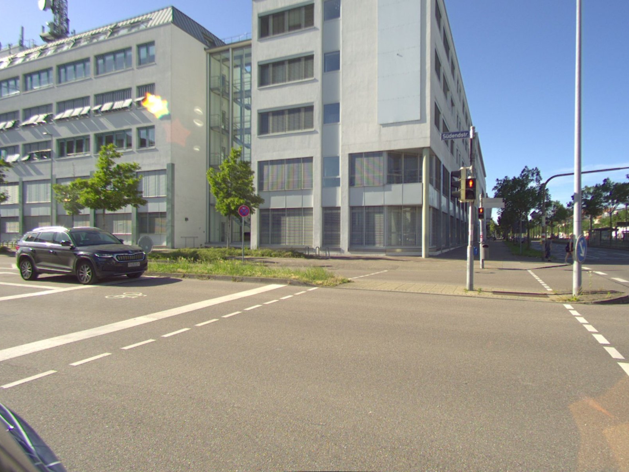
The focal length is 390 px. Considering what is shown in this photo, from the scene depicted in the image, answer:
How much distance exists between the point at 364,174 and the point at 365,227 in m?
3.46

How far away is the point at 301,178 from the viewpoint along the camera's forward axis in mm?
27999

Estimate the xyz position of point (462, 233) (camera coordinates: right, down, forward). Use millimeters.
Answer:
(18644, -343, 48358)

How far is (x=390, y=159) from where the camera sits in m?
29.3

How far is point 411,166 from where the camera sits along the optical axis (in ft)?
98.9

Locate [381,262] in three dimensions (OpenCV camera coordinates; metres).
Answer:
(3.80, 1.43, 21.81)

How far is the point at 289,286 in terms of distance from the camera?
1110 centimetres

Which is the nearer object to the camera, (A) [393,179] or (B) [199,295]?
(B) [199,295]

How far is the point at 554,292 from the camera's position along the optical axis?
9.75 metres

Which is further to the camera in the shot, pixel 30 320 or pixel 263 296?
pixel 263 296

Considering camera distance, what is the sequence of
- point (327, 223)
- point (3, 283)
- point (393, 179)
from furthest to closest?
point (327, 223) > point (393, 179) > point (3, 283)

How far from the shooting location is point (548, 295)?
9240 millimetres

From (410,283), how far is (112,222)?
32401 mm

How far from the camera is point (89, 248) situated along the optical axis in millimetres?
12069

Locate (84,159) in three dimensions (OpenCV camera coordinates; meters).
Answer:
(-21.52, -7.01, 37.85)

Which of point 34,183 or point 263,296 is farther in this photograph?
point 34,183

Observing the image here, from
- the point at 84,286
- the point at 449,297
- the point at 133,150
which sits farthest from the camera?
the point at 133,150

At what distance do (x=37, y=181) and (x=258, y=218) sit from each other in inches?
1046

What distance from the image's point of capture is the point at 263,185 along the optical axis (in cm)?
2941

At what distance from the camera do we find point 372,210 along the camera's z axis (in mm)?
25944

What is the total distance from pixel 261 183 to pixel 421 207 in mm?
11836

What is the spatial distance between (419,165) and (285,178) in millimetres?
9528

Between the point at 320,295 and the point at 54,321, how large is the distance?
5.36m
